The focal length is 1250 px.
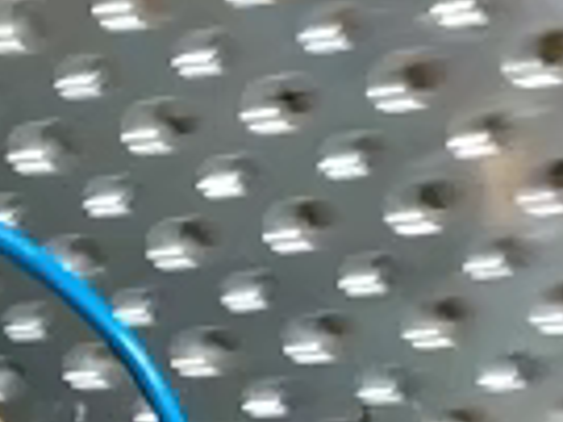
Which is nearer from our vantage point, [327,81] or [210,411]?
[327,81]

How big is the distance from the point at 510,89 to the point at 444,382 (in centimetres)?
5.0

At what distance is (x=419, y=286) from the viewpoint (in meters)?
0.205

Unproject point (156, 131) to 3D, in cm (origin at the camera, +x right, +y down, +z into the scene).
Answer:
(-2.0, -1.3, 20.4)

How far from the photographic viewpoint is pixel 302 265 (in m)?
0.207

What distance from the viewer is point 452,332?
0.680ft

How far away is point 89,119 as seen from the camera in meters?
0.204

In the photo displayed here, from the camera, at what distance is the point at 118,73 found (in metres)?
0.201

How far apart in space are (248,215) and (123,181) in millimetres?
21

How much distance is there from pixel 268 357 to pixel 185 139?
4.0 centimetres

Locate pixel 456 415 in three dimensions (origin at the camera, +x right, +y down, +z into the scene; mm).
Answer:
(30, 34, 211)

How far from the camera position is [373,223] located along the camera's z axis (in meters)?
0.203

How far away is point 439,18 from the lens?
0.630 ft

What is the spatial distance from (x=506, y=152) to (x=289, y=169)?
0.110 ft

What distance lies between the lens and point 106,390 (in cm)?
21.9

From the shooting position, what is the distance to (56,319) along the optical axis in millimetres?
216

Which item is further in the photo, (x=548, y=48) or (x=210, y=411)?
(x=210, y=411)

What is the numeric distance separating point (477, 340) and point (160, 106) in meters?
0.064

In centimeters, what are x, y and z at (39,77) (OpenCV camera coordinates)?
(-3.9, -2.2, 20.3)

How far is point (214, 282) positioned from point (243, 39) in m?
0.041
